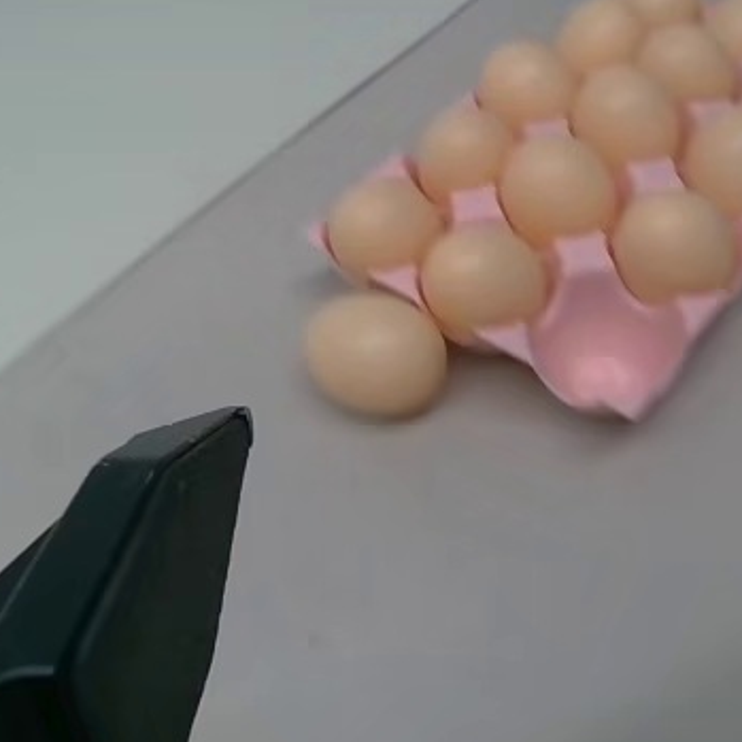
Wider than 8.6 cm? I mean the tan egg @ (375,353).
no
